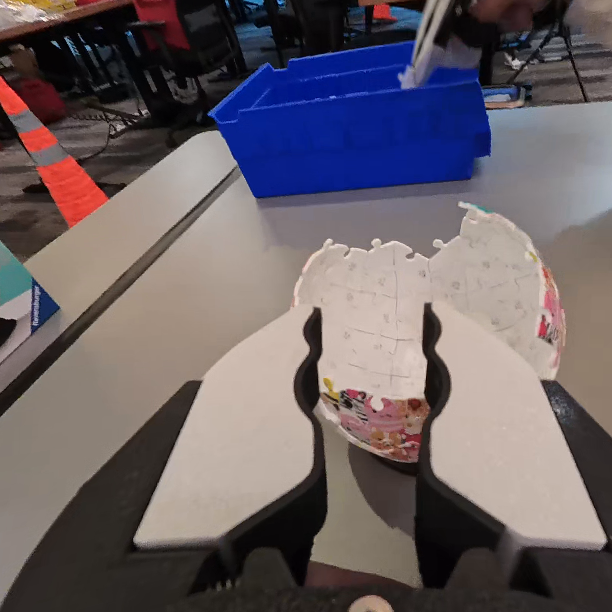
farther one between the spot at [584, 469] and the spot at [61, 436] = spot at [61, 436]
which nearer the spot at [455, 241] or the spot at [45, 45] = spot at [455, 241]
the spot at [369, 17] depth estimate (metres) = 2.209
